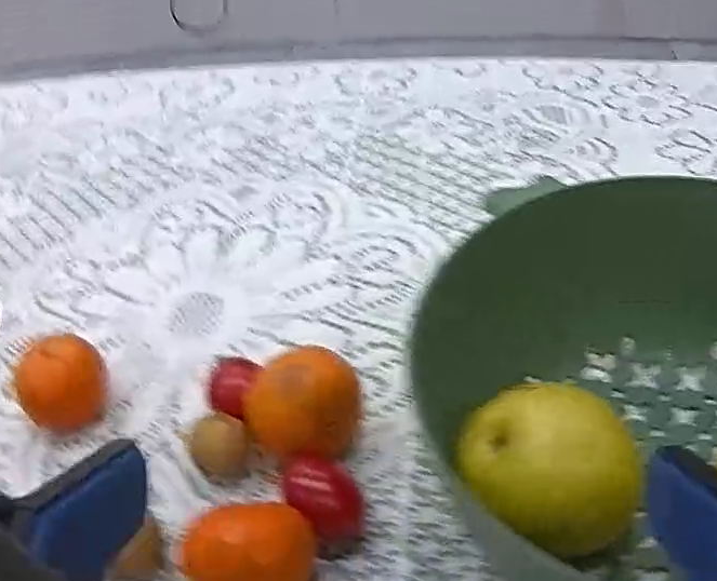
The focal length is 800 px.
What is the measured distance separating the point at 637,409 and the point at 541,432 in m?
0.102

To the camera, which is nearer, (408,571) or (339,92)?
(408,571)

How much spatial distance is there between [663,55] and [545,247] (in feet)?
4.624

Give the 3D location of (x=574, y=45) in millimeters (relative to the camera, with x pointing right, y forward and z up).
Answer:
(444, 1583, 505)

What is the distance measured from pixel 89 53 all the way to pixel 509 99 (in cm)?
145.0

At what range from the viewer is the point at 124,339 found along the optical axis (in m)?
0.392

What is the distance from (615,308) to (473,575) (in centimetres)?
13.2

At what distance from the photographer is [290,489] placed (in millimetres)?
287

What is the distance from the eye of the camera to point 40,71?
1.755m

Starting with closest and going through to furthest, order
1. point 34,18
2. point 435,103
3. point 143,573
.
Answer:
point 143,573, point 435,103, point 34,18

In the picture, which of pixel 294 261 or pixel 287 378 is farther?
pixel 294 261

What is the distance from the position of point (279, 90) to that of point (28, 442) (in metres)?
0.344

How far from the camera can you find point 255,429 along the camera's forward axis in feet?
1.013

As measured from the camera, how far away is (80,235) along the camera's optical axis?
47.1cm

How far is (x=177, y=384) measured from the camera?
1.202 ft

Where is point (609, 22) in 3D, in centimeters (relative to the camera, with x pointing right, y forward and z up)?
(51.6, 155.9, 55.4)

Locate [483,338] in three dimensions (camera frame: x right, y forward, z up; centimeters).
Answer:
(4.7, 30.1, -1.8)

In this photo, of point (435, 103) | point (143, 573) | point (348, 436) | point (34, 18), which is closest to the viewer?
point (143, 573)

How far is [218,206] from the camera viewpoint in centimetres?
47.7

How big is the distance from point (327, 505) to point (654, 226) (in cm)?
17.2

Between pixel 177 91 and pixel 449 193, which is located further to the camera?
pixel 177 91

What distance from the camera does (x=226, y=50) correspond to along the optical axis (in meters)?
1.687

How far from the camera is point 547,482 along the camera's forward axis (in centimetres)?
23.9
